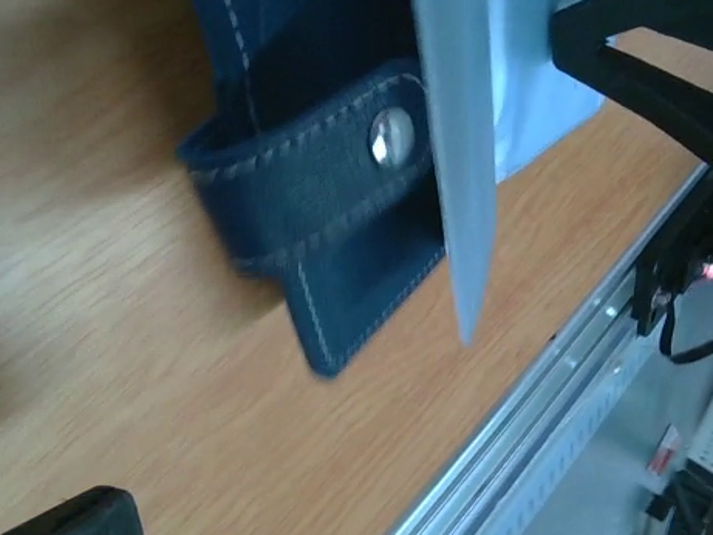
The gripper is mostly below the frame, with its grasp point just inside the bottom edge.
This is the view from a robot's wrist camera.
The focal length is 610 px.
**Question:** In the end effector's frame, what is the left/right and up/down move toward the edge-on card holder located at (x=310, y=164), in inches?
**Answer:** 0.7 in to the left and 2.0 in up

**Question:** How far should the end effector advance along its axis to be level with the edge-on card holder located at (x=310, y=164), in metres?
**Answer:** about 0.018 m

